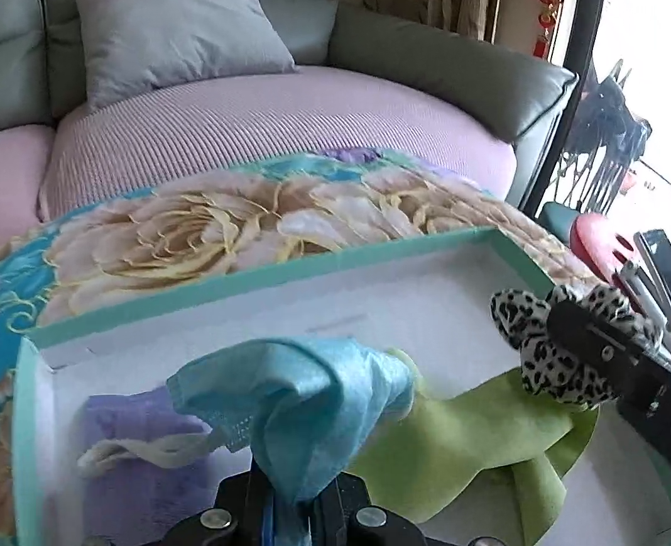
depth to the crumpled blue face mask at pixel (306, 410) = 81 millimetres
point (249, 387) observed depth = 81 millimetres
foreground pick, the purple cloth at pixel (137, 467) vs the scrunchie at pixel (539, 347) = the purple cloth
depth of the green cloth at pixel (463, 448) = 125 millimetres
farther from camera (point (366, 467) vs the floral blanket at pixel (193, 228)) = the floral blanket at pixel (193, 228)
